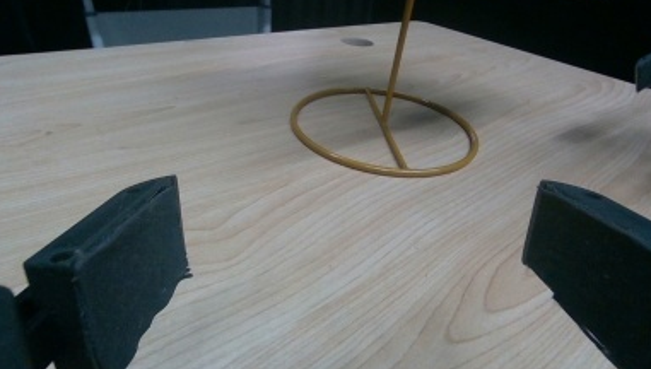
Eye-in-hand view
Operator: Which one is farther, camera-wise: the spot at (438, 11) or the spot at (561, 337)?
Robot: The spot at (438, 11)
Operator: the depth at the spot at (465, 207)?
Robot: 9.4 in
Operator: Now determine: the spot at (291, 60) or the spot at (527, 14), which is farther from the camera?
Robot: The spot at (527, 14)
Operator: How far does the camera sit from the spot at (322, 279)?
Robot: 7.1 in
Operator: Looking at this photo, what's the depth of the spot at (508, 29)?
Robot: 57.8 in
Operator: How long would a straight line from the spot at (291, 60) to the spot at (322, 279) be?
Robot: 13.6 in
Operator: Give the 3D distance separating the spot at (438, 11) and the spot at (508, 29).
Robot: 14.1 in
